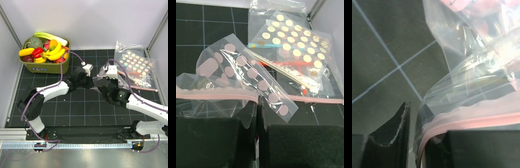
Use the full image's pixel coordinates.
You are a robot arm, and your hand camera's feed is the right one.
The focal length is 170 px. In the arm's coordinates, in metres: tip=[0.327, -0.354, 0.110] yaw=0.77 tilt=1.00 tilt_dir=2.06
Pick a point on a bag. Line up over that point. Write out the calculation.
Bag: at (482, 64)
Spot straight below the gripper: (389, 103)
Offset right in the image ≈ 0.155 m
Offset up in the image ≈ 0.063 m
Image right, in the arm's axes = (cos(yaw), sin(yaw)) = (cos(0.77), sin(0.77)) = (0.718, 0.696)
Image up, in the arm's axes = (-sin(yaw), cos(yaw)) = (-0.696, 0.718)
Move = offset right × image right + offset up × image up = 0.155 × (0.718, 0.696) + 0.063 × (-0.696, 0.718) = (0.067, 0.153) m
Goal = tip + move = (0.327, -0.354) + (0.067, 0.153) = (0.394, -0.201) m
Distance to move = √(0.067² + 0.153²) = 0.167 m
Lined up already (within 0.02 m)? 0.167 ≥ 0.02, so no
